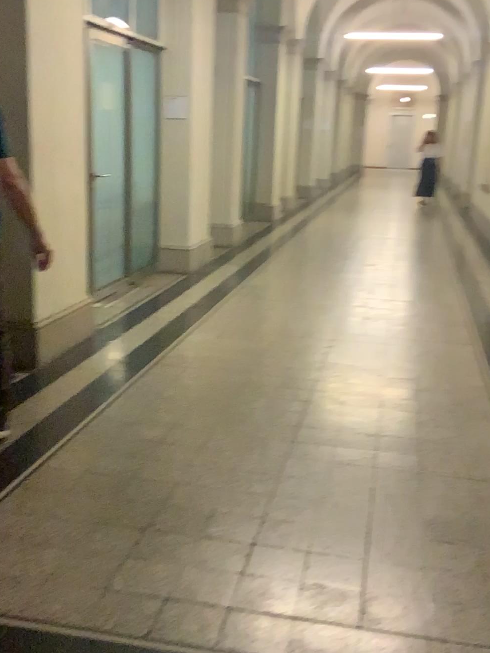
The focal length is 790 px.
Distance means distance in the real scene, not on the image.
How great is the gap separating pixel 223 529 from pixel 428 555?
29.2 inches

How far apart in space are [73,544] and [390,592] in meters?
1.10

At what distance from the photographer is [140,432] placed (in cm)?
383

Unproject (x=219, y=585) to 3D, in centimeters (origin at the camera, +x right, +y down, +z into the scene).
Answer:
(-8, 84, 257)

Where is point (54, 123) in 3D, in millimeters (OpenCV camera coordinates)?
(-1121, -1202, 4666)

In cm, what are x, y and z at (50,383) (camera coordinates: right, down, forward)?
(-107, 32, 438)

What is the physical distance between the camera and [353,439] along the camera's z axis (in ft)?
12.5

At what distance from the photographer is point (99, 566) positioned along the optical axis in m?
2.65

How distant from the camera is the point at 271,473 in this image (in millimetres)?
3429

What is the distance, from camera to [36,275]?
15.6ft

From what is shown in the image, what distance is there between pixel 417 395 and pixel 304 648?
2408 millimetres

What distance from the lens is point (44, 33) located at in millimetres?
4501

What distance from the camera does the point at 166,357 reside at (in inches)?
195

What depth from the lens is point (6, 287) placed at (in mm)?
4440

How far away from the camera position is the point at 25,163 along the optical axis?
179 inches
